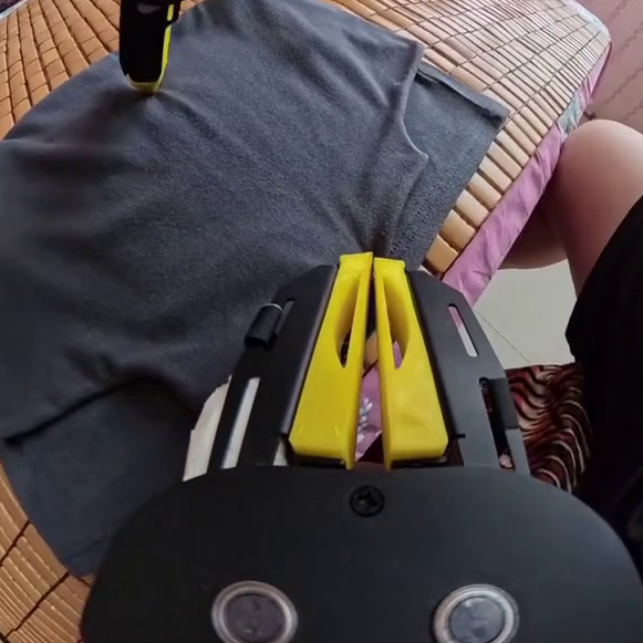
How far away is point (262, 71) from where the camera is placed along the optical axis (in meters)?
0.19

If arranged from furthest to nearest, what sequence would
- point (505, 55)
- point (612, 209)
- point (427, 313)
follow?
point (505, 55), point (612, 209), point (427, 313)

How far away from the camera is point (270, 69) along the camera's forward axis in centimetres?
19.6

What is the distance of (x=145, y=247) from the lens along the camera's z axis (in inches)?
6.44

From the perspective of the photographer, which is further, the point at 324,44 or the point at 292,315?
the point at 324,44

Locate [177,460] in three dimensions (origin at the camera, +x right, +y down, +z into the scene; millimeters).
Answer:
(-75, 73, 148)

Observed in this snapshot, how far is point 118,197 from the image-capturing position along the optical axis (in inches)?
6.54

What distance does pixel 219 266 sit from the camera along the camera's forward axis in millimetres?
167

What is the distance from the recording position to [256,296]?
0.543 feet

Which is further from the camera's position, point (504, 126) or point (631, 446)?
point (504, 126)

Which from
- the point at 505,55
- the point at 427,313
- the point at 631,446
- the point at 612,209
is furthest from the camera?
the point at 505,55

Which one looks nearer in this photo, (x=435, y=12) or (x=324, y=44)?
(x=324, y=44)

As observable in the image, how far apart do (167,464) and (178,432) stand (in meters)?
0.02

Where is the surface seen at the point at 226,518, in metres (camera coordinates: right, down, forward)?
(-0.019, 0.037, 0.053)

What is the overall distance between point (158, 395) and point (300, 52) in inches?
10.69

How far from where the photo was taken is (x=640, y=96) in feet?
2.09

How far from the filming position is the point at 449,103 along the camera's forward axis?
0.21 meters

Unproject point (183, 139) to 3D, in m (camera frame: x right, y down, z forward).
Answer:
(-0.099, -0.115, 0.177)

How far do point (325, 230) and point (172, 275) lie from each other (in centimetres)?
9.1

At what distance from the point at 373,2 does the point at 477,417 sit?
43.0 centimetres

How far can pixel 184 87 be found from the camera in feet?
0.60

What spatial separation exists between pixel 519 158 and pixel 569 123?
0.18 meters

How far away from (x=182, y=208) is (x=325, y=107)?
126mm
